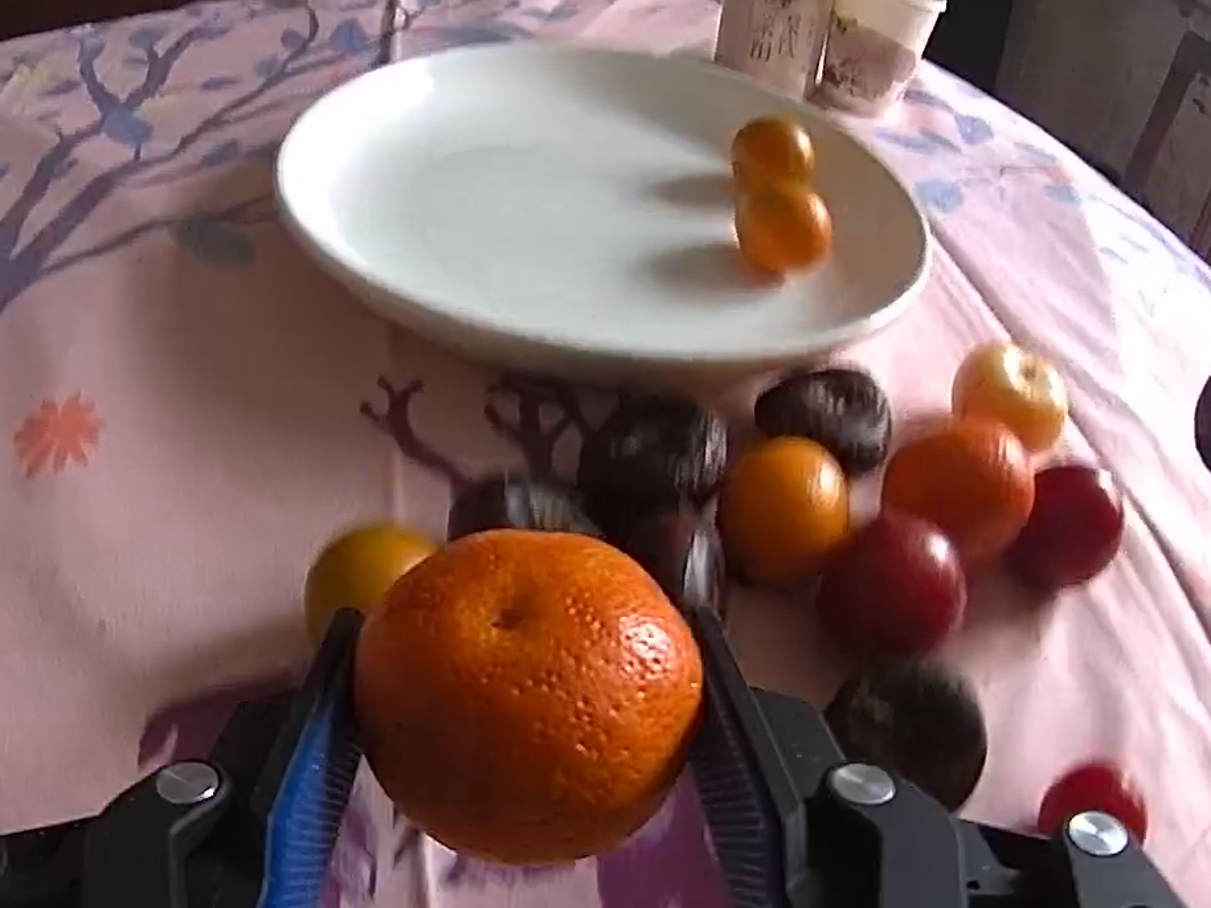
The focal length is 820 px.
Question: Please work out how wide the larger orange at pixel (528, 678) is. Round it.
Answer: ~4 centimeters.

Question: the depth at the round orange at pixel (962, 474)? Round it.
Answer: ~19 centimeters.

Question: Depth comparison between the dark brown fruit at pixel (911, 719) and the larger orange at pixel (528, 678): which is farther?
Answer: The dark brown fruit.

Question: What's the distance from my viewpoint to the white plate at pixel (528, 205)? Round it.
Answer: ~33 centimeters.

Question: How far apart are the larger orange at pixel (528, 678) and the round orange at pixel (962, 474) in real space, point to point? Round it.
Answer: ~15 centimeters.

